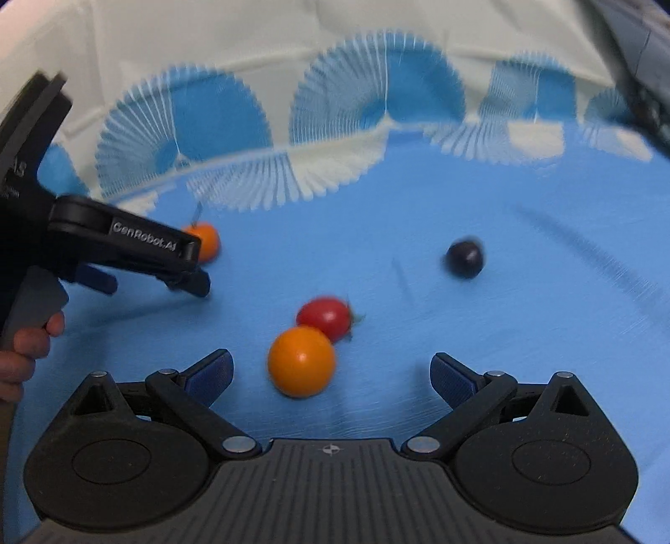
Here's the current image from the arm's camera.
Question: Grasp planning: width of the orange at [301, 357]?
Answer: roughly 1.4 inches

Question: Work out how far the orange at [301, 357] is from the camera's viewpoint.
Answer: The camera is 6.0 inches from the orange at [301, 357].

